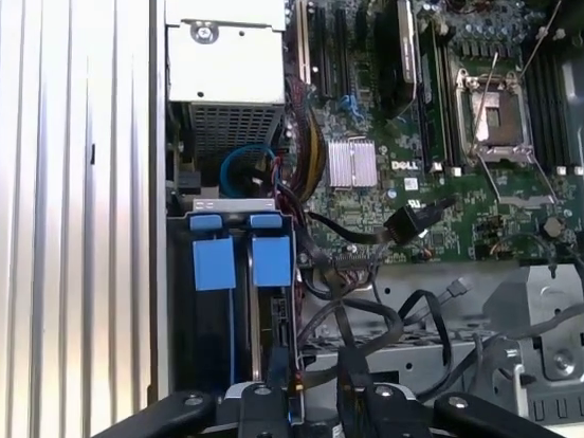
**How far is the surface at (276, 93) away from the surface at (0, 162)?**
That's roughly 27.4 cm.

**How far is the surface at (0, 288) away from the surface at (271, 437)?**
That's roughly 34.7 cm.

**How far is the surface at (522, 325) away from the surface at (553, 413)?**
That's roughly 6.5 cm.

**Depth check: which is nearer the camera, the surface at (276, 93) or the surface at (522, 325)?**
It looks like the surface at (276, 93) is nearer.

